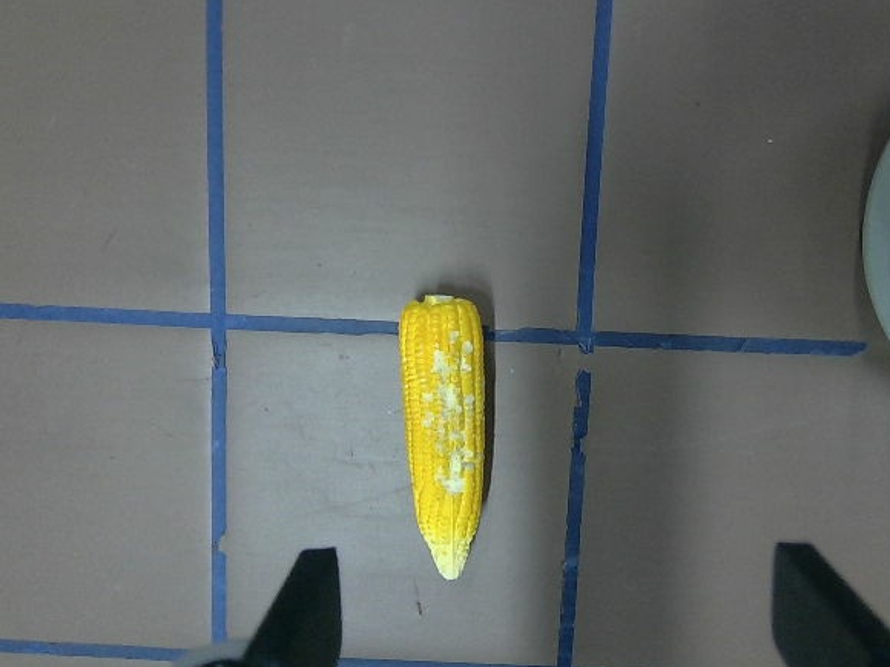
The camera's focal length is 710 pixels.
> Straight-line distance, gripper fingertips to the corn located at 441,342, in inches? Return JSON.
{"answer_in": 10.3}
